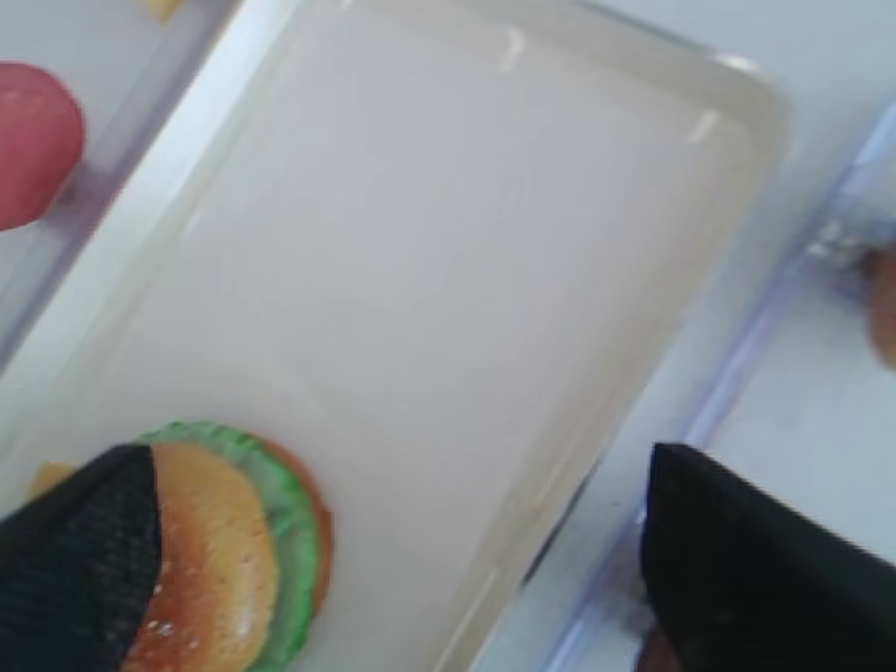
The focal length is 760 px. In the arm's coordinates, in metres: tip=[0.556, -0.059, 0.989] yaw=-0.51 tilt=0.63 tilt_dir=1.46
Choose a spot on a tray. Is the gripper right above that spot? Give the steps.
Tray: pixel (409, 245)
Where the gripper would land: (527, 493)
Gap right in the picture ≈ -0.050 m
Gap up in the picture ≈ 0.110 m
Picture right, in the arm's axes = (cos(yaw), sin(yaw)) = (cos(-0.51), sin(-0.51)) = (0.873, -0.488)
Picture up, in the arm's axes = (-sin(yaw), cos(yaw)) = (0.488, 0.873)
Move = gap right × picture right + gap up × picture up = -0.050 × (0.873, -0.488) + 0.110 × (0.488, 0.873) = (0.010, 0.120) m
Goal = tip + move = (0.556, -0.059) + (0.010, 0.120) = (0.566, 0.061) m
Distance to move = √(0.010² + 0.120²) = 0.120 m
Lined up (within 0.02 m)? 0.120 ≥ 0.02, so no
